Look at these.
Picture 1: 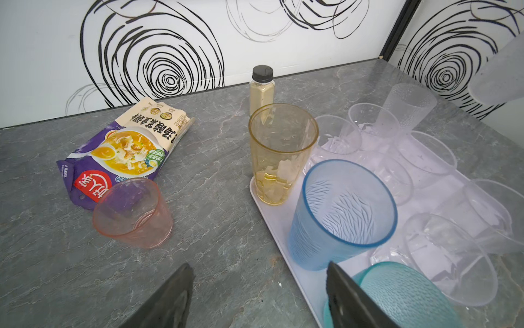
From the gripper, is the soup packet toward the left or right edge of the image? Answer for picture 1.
Left.
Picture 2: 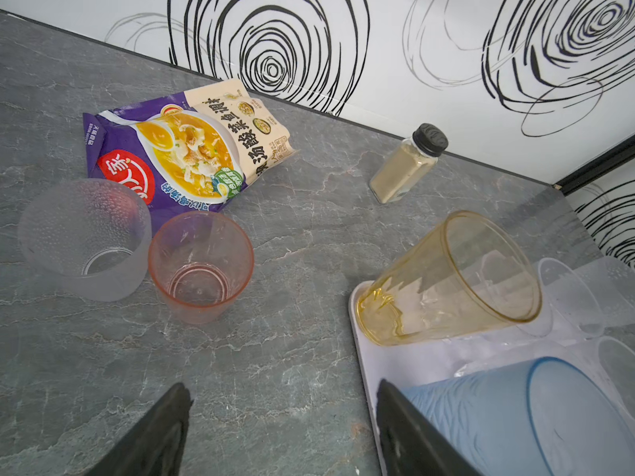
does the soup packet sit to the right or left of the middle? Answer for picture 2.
Left.
